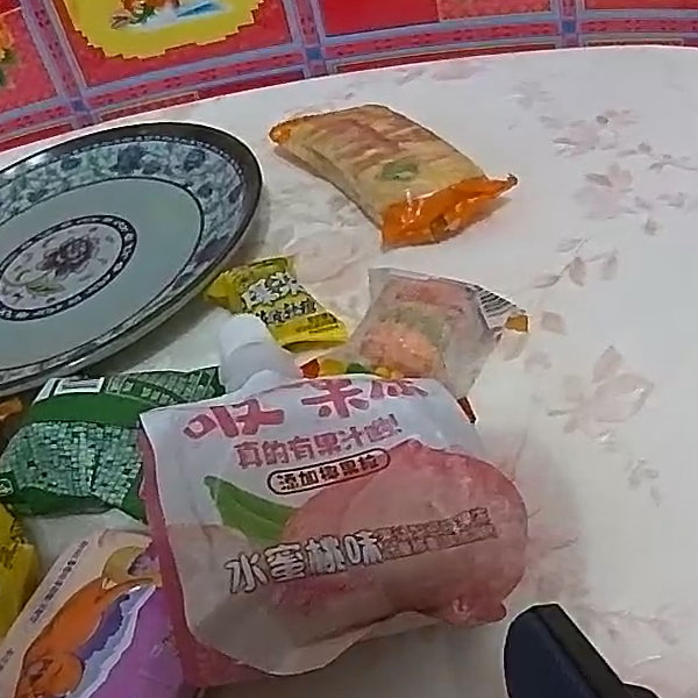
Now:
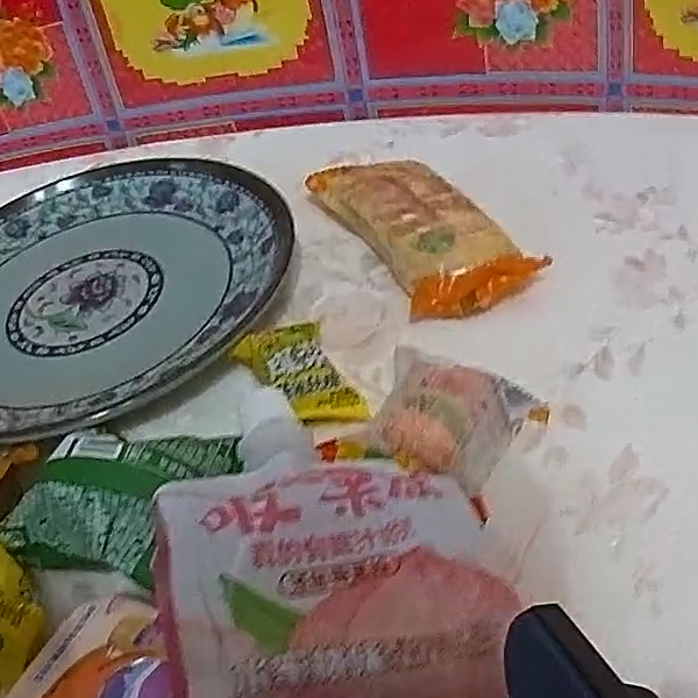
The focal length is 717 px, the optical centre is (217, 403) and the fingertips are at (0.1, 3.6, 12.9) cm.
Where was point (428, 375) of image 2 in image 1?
[403, 288]
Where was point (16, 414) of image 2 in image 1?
out of view
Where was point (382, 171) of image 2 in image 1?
[343, 116]
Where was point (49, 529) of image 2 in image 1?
[37, 472]
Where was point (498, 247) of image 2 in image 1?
[462, 171]
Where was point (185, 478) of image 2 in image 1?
[168, 404]
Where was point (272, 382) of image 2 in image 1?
[249, 310]
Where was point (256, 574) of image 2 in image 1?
[243, 473]
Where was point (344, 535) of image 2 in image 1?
[331, 434]
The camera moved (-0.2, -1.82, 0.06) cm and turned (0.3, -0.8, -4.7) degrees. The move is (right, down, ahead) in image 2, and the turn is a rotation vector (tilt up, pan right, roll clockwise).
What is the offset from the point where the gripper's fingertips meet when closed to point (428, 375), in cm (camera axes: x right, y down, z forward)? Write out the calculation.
In image 1: (403, 288)
Lens distortion: small
Corrected for the turn = (403, 288) rotated by (-0.3, 0.8, 4.7) degrees = (422, 307)
Disparity in y = 307 - 375 = -68 px
Pixels from centre = 307 - 403 = -96 px
Depth = (focal length * move down - pixels from centre * move ahead) / disparity = (717 * (-1.82) - (-96) * 0.06) / (-68) = (-1304.94 - (-5.76)) / (-68) = -1299.18 / (-68) = 19.1 cm
Right of the camera ≈ 5.8 cm
Down from the camera ≈ -0.8 cm
Offset = (right, down, depth) - fingertips = (5.8, -0.8, 19.1) - (0.1, 3.6, 12.9) = (5.7, -4.4, 6.2) cm
Would closing now pinch that exact spot? no
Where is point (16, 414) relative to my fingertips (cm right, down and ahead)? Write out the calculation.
In image 1: out of view, so can't triangulate
Depth ≈ 24.0 cm
Right of the camera ≈ -6.9 cm
Down from the camera ≈ 0.4 cm
Offset = (right, down, depth) - fingertips = (-6.9, 0.4, 24.0) - (0.1, 3.6, 12.9) = (-7.0, -3.2, 11.1) cm
Would closing now pinch that exact spot? no
